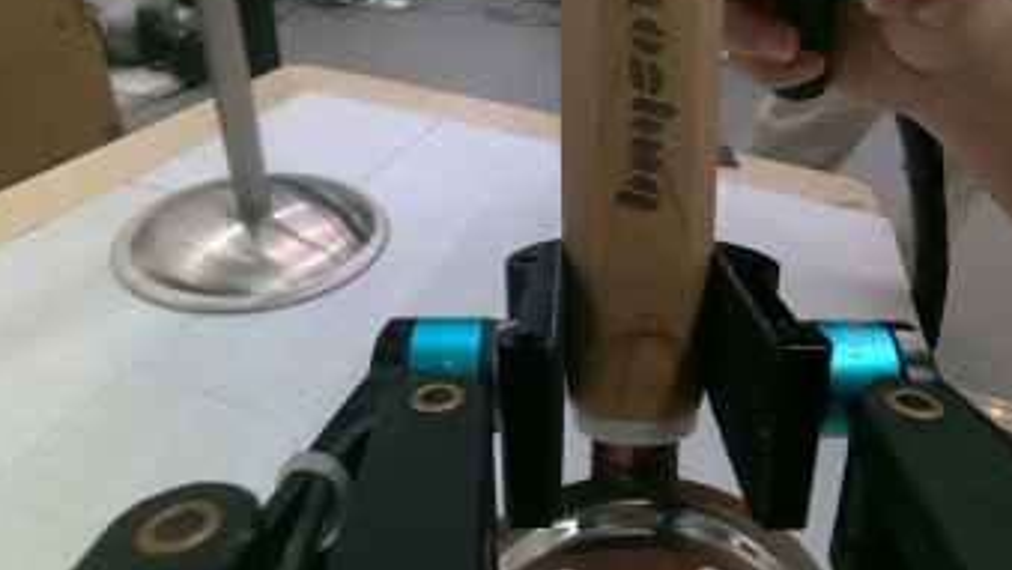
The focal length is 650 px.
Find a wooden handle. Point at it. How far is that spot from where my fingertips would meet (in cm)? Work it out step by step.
Where the fingertips would meet: at (628, 308), depth ≈ 11.4 cm
Wooden handle: at (640, 4), depth ≈ 8.3 cm
Forward = object depth − fingertip depth = 8.3 − 11.4 = -3.1 cm
Right of the fingertips ≈ -0.1 cm
Down from the fingertips ≈ -4.1 cm
Total distance = √(forward² + right² + down²) = √((-3.1)² + (-0.1)² + (-4.1)²) = 5.1 cm
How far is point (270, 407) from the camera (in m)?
0.284
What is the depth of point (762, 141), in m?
1.327
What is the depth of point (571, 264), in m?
0.087
